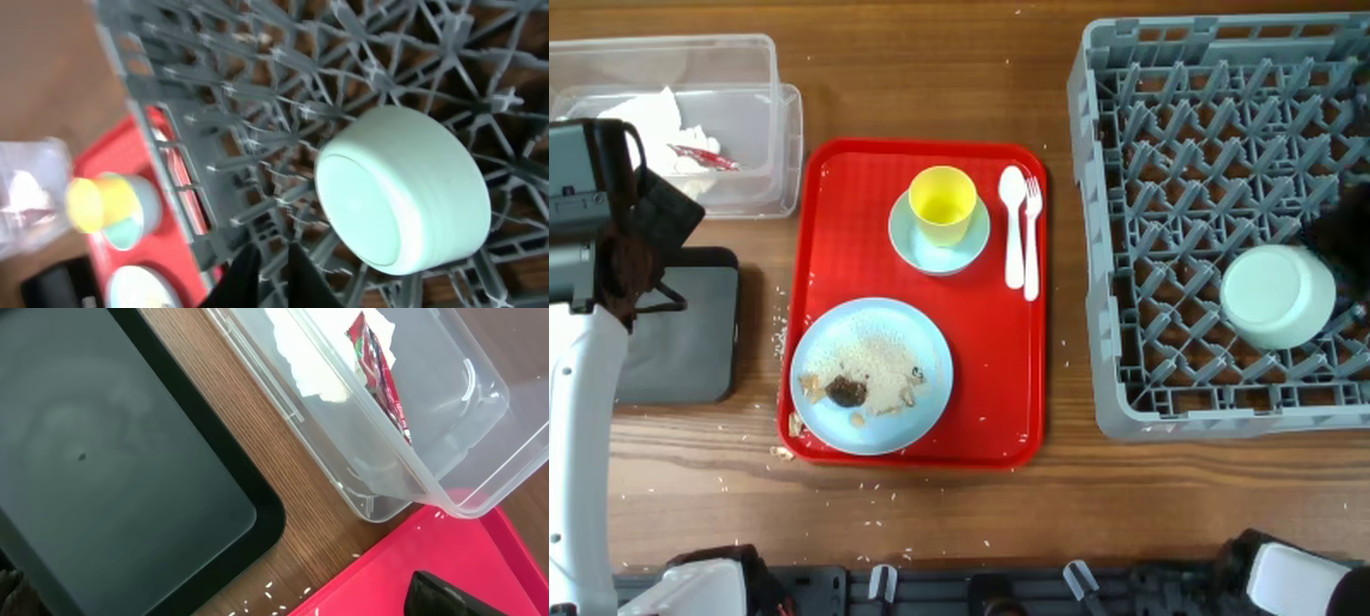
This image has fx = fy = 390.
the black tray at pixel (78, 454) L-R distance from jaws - Left: 11 centimeters.
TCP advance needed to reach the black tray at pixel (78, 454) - 19 centimeters.
